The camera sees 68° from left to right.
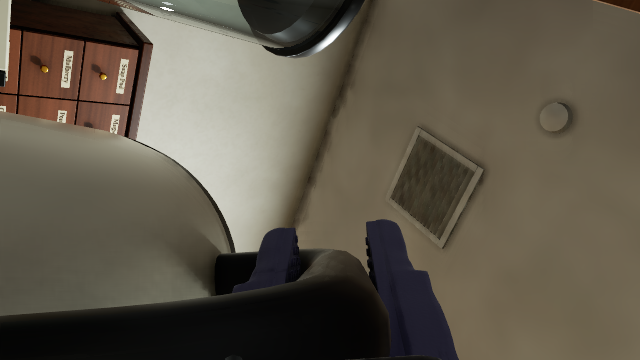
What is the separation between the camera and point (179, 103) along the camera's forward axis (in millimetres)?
2135

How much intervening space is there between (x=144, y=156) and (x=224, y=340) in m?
0.155

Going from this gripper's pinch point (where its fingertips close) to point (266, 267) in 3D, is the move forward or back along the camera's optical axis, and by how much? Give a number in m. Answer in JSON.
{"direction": "back", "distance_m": 0.030}

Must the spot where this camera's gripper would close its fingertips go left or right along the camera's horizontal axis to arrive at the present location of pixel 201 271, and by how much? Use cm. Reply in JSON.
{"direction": "left", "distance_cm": 5.1}

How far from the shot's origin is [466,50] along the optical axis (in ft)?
6.496

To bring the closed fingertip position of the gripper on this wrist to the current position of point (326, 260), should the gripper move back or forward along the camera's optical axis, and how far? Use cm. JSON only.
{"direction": "back", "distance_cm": 3.8}

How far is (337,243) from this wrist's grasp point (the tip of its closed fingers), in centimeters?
248.8

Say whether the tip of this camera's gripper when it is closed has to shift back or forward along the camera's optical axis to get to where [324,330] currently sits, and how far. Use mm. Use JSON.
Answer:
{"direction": "back", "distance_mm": 97}

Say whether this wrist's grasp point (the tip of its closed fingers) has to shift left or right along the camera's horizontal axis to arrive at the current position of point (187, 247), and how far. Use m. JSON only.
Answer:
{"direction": "left", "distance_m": 0.054}

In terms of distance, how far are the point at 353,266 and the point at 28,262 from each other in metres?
0.072

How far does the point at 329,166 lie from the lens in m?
2.685

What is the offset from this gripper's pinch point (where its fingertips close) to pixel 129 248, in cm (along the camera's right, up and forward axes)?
(-6.0, 0.3, -3.0)

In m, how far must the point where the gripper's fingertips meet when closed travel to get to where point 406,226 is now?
2.120

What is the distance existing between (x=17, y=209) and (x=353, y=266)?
0.077 metres

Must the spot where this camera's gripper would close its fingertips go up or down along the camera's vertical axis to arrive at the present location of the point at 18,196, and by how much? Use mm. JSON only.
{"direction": "up", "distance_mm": 19}

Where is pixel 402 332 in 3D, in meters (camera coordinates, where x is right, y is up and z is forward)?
(0.018, -0.033, 0.102)

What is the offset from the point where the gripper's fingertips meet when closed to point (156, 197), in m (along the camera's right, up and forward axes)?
(-0.064, 0.017, 0.007)

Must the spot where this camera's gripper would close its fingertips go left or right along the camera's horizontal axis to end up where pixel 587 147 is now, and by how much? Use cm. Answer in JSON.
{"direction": "right", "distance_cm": 90.3}

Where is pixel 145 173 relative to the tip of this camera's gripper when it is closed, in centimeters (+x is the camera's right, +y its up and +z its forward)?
(-7.1, 2.6, 1.5)

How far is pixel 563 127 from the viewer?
164.9 centimetres
